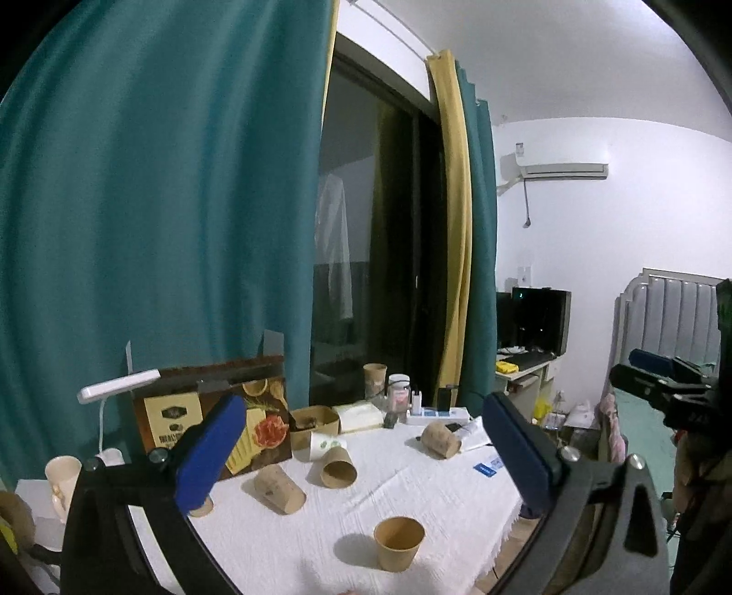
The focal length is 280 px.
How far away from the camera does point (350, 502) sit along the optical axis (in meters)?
0.452

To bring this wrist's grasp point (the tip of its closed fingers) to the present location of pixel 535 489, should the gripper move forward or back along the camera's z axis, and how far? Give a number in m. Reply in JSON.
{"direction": "back", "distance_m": 0.070}

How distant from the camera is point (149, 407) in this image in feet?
1.213

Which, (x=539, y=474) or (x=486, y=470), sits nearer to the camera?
(x=539, y=474)

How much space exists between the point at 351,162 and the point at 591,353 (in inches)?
81.87

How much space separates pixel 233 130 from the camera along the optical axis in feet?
1.675

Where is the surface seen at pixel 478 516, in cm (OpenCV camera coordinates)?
(21.4, 37.4, 38.5)

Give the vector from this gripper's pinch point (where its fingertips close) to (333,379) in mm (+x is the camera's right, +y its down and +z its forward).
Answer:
(-133, 273, 1140)

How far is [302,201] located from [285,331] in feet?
1.013

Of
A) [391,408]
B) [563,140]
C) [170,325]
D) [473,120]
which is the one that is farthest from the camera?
[563,140]

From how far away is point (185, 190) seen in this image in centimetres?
45.7

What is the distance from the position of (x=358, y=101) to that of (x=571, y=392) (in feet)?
7.870

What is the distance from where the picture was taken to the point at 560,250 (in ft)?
5.735

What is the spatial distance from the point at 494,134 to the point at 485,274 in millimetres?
1746

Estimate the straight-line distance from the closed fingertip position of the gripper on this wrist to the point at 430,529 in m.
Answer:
0.433

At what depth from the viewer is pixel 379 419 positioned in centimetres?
75.0

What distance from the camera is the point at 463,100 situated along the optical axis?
1.179 metres

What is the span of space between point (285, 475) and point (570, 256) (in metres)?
2.260

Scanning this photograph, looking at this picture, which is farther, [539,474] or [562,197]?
[562,197]

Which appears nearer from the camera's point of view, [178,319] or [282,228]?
[178,319]

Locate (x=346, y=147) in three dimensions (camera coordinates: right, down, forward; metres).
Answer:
(-0.068, -0.694, 1.040)

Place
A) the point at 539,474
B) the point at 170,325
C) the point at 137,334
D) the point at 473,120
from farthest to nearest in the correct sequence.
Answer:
the point at 473,120, the point at 170,325, the point at 137,334, the point at 539,474

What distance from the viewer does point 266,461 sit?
1.786 feet

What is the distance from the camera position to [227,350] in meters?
0.624

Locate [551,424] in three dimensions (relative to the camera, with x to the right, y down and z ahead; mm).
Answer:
(1515, 894, 1742)

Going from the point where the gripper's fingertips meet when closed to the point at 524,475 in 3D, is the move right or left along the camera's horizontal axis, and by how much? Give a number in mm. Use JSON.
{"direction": "right", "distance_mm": 53}

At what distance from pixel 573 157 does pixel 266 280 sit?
235.8cm
